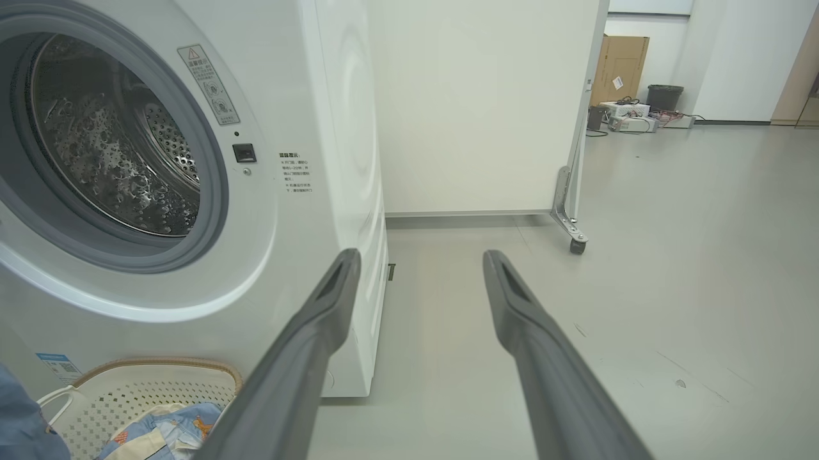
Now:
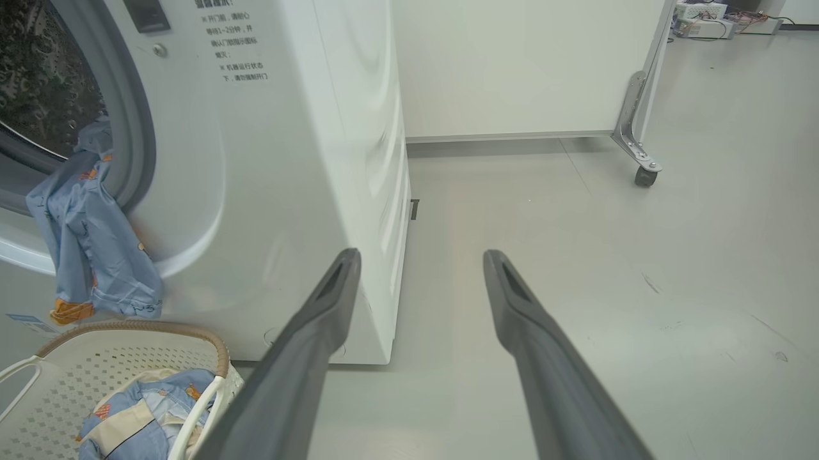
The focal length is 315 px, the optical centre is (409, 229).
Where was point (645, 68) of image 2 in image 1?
[569, 164]
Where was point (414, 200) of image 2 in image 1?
[391, 264]
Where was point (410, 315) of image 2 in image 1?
[386, 360]
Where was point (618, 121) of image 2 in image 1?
[553, 202]
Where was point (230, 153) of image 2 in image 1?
[279, 230]
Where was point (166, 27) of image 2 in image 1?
[254, 160]
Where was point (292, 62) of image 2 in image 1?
[326, 184]
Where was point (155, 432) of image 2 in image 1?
[166, 457]
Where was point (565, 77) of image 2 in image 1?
[509, 169]
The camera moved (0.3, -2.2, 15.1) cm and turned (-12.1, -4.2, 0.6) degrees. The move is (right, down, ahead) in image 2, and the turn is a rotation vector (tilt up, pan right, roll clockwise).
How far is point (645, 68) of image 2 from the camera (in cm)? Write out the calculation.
Match in image 1: (569, 164)
Lens distortion: too large to triangulate
Estimated depth: about 76.6 cm
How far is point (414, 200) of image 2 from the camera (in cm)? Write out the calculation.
Match in image 1: (391, 264)
Lens distortion: small
Without the rotation = (391, 264) rotated by (12.1, 4.2, -0.6) degrees = (414, 197)
Disparity in y = 197 - 200 = -3 px, too small to triangulate
Estimated depth: about 81.7 cm
